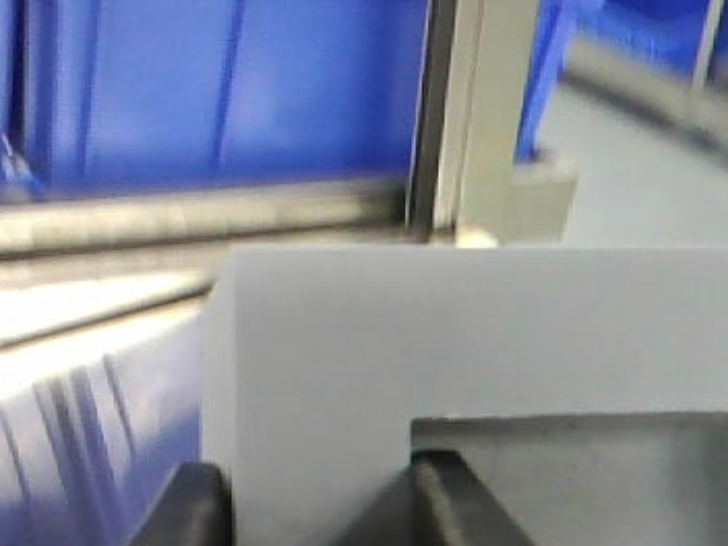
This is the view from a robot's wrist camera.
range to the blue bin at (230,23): 68.0 centimetres.
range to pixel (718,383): 11.6 centimetres.
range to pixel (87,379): 58.3 centimetres.
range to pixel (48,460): 51.5 centimetres.
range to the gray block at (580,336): 11.3 centimetres.
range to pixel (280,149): 75.0 centimetres.
